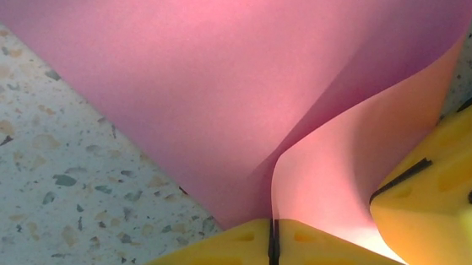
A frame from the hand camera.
What is the distance that the fingertips are from the sheet at 253,39?
(1) 1.4 inches
(2) 2.1 inches
2

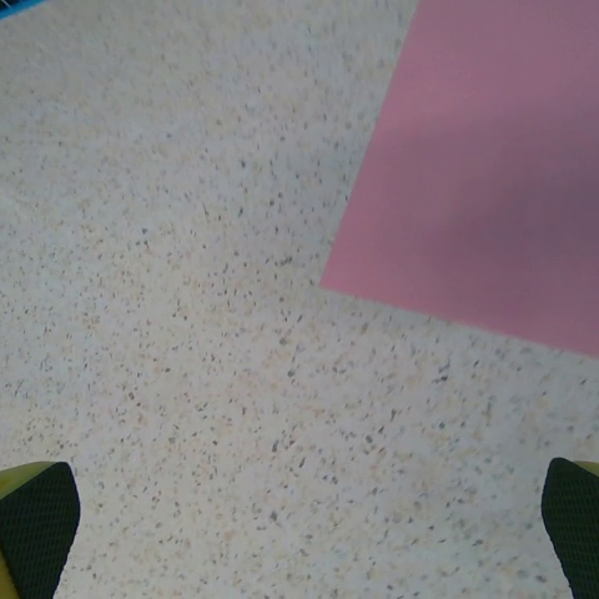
What is the distance that the fingertips are from the sheet at 539,162?
(1) 3.8 inches
(2) 5.4 inches
(3) 7.8 inches
3

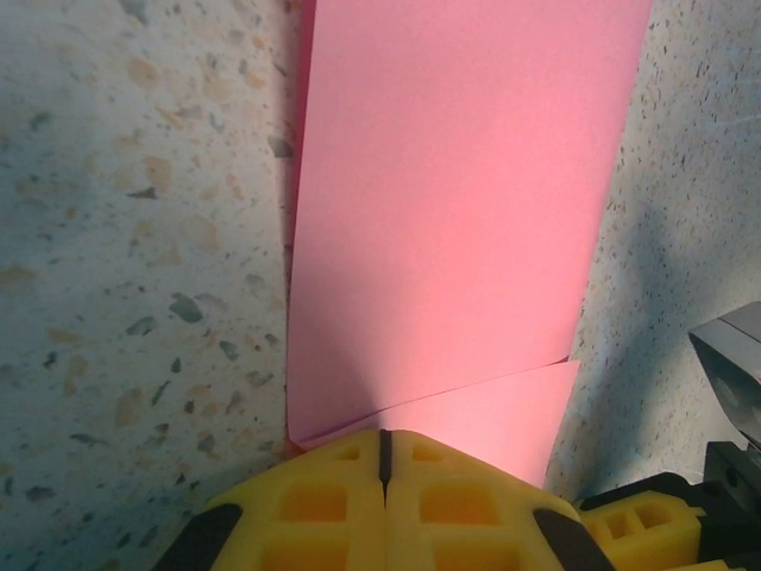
What is the distance that the fingertips are from the sheet at 464,214?
(1) 4.1 inches
(2) 0.5 inches
(3) 2.0 inches
(4) 1.0 inches
3

